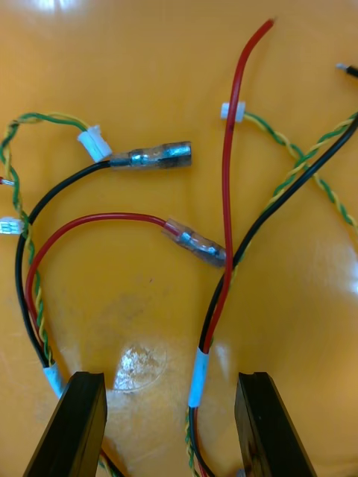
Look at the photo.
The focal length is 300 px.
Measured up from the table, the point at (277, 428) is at 0.026 m.
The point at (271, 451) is 0.033 m above the table.
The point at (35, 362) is 0.000 m above the table.
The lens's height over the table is 0.086 m.
